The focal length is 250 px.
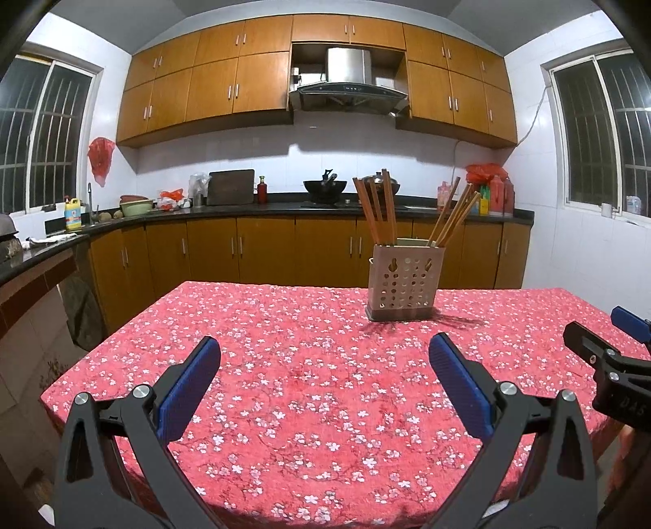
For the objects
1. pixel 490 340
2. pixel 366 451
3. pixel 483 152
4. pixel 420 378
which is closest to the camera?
pixel 366 451

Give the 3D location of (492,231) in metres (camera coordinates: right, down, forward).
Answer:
(1.271, -0.251, 1.596)

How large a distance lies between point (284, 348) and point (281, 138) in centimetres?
199.0

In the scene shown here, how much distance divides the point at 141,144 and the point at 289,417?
2.662m

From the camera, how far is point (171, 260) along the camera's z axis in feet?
5.153

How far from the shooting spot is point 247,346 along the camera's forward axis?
0.359 m

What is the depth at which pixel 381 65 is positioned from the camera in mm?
1693

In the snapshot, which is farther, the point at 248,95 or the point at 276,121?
the point at 276,121

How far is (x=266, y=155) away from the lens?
6.417ft

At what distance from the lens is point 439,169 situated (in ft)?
6.624

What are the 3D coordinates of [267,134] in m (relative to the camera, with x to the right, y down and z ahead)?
(-0.496, -1.112, 1.910)

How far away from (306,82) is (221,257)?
164.4 centimetres

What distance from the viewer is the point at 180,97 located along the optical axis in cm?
143.1

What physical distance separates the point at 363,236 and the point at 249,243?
2.402ft

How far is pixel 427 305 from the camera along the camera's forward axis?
455 millimetres

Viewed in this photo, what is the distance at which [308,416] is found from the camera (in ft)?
0.771

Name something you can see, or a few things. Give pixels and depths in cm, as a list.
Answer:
- holder [403,281]: 43.3 cm

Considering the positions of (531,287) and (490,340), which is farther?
(531,287)
